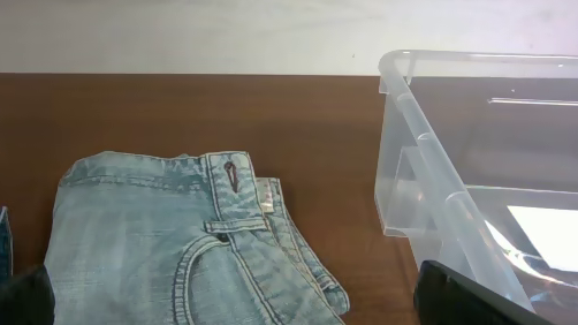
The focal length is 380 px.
The left/right gap between the gripper fingers and the container at (491, 183) measures 250 millimeters right.
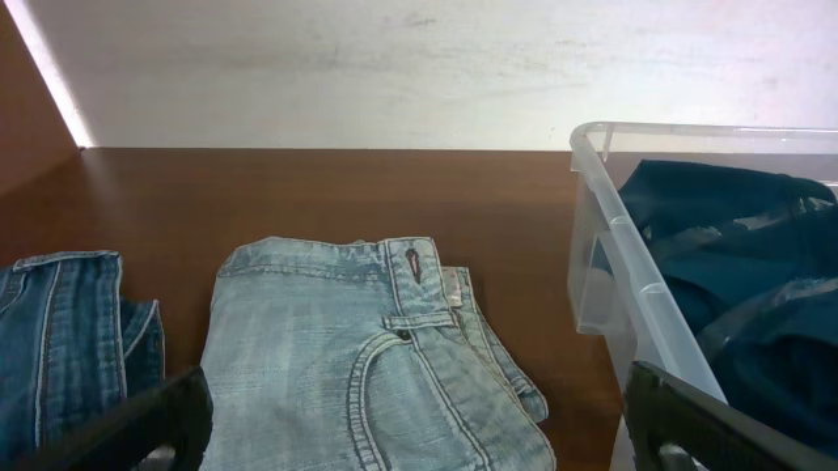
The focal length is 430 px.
The left/right gap between the gripper fingers and the container at (642, 325) measures 85 millimeters right.
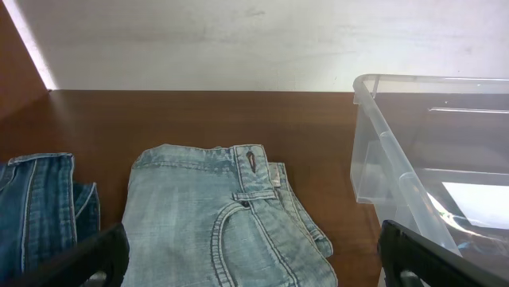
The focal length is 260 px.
The left/right gap between the gripper fingers and the container at (430, 170) measures 250 millimeters right.
